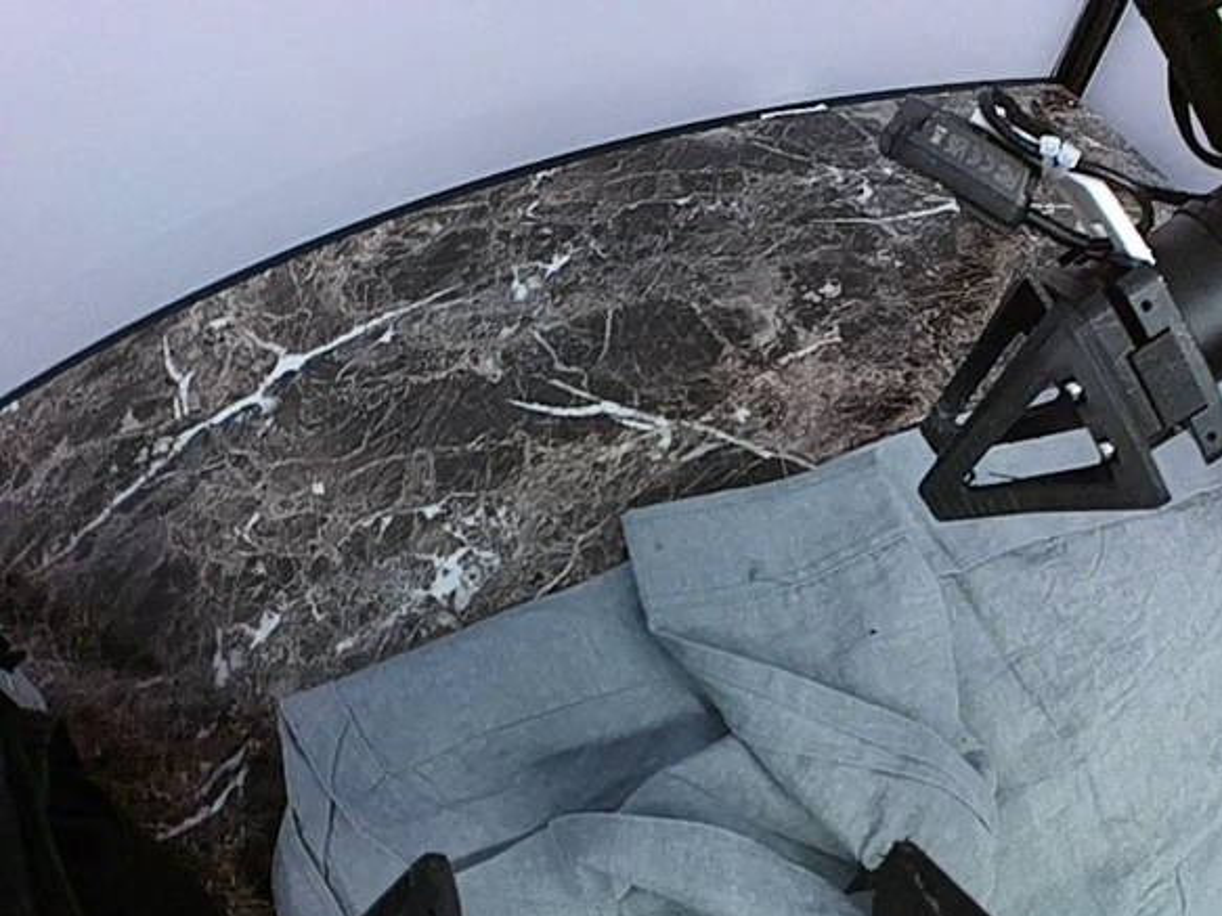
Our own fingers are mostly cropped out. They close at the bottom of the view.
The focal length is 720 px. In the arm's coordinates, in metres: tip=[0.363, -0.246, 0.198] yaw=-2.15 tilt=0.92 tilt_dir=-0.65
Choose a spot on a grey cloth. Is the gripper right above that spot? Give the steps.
Grey cloth: pixel (529, 753)
Where the gripper would land: (635, 875)
Offset right in the image ≈ -0.037 m
Offset up in the image ≈ 0.044 m
Image right, in the arm's axes = (cos(yaw), sin(yaw)) = (cos(-2.15), sin(-2.15)) = (-0.547, -0.837)
Image up, in the arm's axes = (-sin(yaw), cos(yaw)) = (0.837, -0.547)
Move = offset right · image right + offset up · image up = -0.037 · (-0.547, -0.837) + 0.044 · (0.837, -0.547) = (0.057, 0.007) m
New position = tip + move = (0.363, -0.246) + (0.057, 0.007) = (0.420, -0.239) m
Length of the move = √(0.057² + 0.007²) = 0.057 m
Lined up (within 0.02 m)? 0.057 ≥ 0.02, so no
